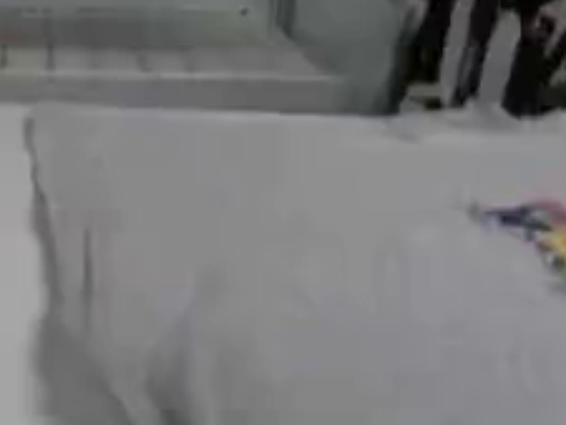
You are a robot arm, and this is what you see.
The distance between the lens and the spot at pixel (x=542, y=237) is 0.494 m.
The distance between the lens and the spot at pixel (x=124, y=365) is 0.315 m.
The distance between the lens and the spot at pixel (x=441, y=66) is 1.309 m.
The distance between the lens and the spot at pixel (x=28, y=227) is 0.439 m.
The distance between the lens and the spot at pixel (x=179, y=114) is 0.640 m.
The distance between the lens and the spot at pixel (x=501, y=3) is 1.193 m.
